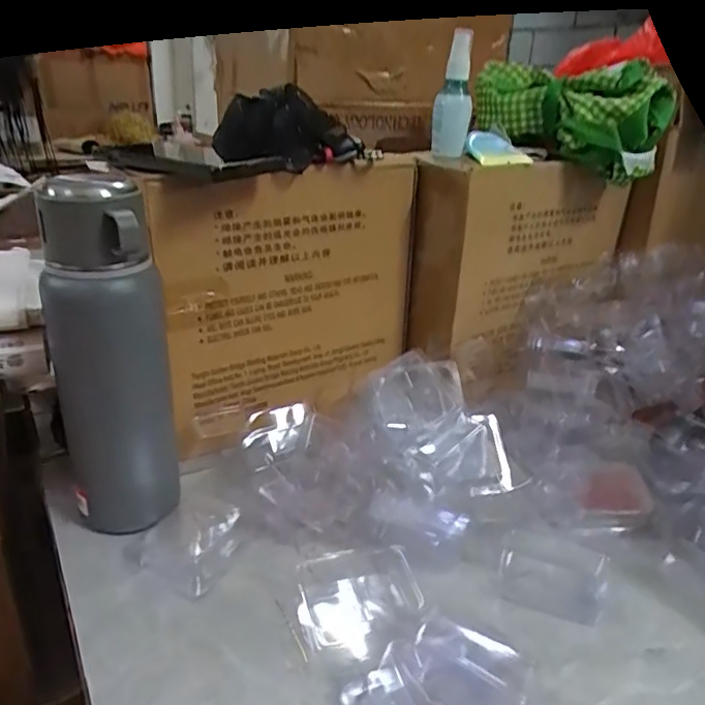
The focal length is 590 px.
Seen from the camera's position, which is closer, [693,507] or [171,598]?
[171,598]

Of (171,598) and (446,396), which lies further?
(446,396)

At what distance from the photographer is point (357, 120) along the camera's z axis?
792 millimetres

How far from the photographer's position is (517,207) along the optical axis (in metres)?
0.62

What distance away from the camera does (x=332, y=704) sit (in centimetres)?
35.8

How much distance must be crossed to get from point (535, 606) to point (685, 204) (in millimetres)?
541

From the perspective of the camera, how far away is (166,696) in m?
0.36

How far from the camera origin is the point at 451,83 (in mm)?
595

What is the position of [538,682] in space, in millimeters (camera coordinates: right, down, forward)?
(119, 212, 378)

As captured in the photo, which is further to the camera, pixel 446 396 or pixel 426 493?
pixel 446 396

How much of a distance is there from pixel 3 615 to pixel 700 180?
929 mm

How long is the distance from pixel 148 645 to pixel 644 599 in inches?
14.18

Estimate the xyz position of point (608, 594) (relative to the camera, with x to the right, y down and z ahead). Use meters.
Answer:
(0.190, 0.180, 0.439)

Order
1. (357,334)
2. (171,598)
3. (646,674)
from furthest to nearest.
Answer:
(357,334)
(171,598)
(646,674)

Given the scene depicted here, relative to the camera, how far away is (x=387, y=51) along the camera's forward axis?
764 millimetres

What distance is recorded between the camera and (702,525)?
0.52 m

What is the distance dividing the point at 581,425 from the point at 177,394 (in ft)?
1.33

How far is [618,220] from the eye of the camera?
2.403ft

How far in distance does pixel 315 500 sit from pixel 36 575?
530mm

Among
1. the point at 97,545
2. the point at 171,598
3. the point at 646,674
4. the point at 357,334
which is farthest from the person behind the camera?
the point at 357,334

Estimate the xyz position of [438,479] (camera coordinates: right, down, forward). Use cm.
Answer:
(7.4, 10.8, 50.4)

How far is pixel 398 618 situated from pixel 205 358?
0.29 metres

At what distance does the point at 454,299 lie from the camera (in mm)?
620
